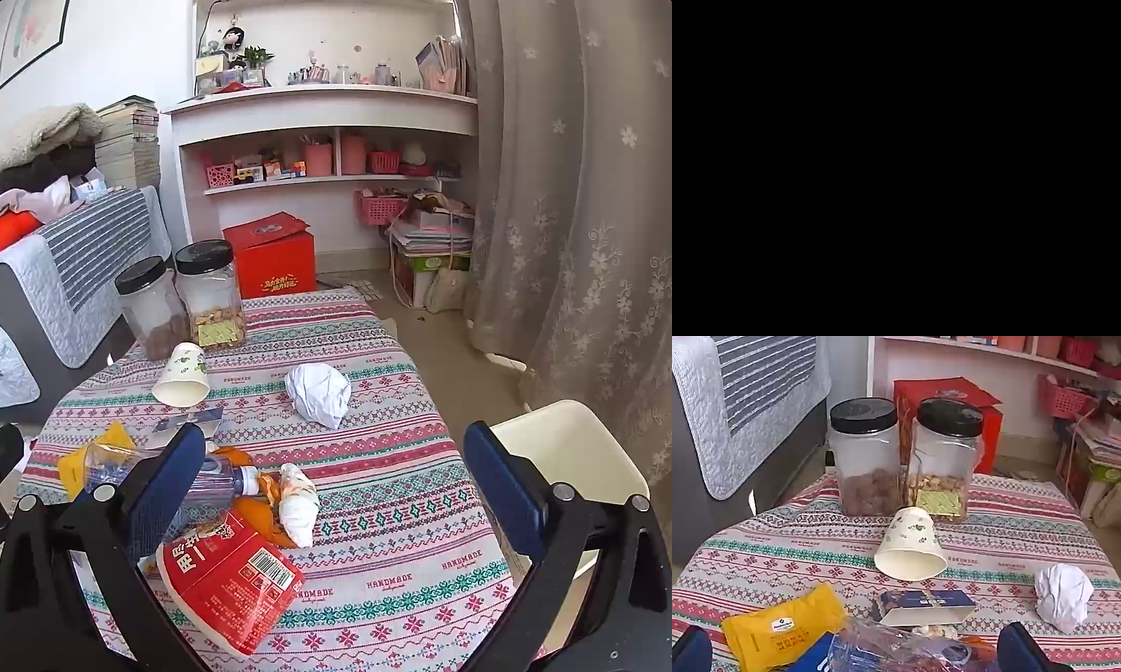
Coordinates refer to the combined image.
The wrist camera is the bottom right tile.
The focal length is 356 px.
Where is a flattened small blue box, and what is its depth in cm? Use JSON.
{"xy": [925, 606], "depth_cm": 35.1}
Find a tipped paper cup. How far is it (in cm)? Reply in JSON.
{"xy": [911, 545], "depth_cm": 40.6}
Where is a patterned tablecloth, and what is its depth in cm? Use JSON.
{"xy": [1006, 519], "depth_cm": 53.0}
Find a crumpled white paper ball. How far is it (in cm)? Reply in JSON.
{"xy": [1064, 594], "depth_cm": 34.1}
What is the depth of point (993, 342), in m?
0.969
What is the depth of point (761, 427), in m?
0.760
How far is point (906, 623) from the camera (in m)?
0.345
